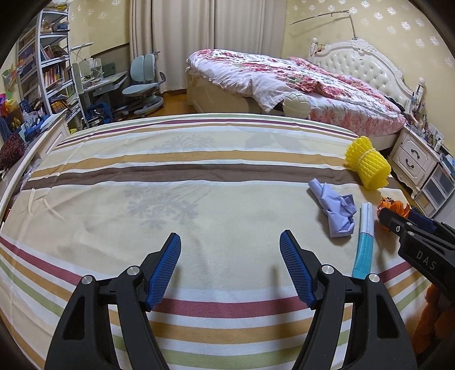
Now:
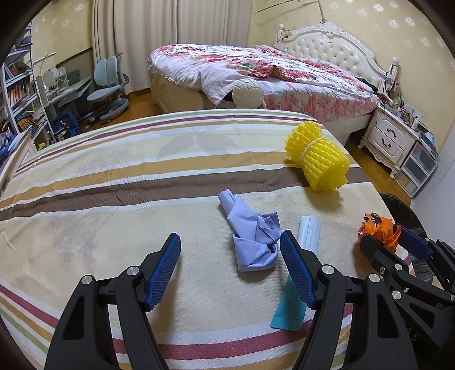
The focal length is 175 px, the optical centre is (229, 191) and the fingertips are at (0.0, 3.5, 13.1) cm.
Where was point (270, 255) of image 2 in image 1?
[349, 224]
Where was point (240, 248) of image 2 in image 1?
[332, 219]
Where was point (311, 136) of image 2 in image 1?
[366, 147]
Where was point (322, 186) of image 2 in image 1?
[371, 185]
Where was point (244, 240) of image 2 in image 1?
[334, 213]
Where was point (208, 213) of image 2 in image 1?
[300, 194]
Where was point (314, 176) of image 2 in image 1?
[368, 176]
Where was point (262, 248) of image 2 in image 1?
[345, 219]
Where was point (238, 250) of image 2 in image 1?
[331, 220]
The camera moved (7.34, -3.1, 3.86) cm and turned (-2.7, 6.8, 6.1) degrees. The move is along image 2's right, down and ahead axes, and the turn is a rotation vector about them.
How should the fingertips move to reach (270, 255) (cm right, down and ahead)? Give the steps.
Match in image 1: (349, 224)
Lens distortion: too large to triangulate
Estimated depth ≈ 11.2 cm
Right of the camera ≈ 2.7 cm
Down from the camera ≈ 4.4 cm
Offset = (right, down, depth) - fingertips = (2.7, 4.4, 11.2) - (0.0, 3.5, 13.1) = (2.7, 0.9, -1.9) cm
Between the fingers? maybe
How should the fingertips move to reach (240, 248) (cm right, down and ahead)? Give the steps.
Match in image 1: (332, 219)
Lens distortion: too large to triangulate
Estimated depth ≈ 11.3 cm
Right of the camera = (x - centre x) · depth / focal length = (240 - 229) · 11.3 / 175 = 0.7 cm
Down from the camera = (y - centre y) · depth / focal length = (248 - 191) · 11.3 / 175 = 3.7 cm
Offset = (right, down, depth) - fingertips = (0.7, 3.7, 11.3) - (0.0, 3.5, 13.1) = (0.7, 0.2, -1.8) cm
Between the fingers? yes
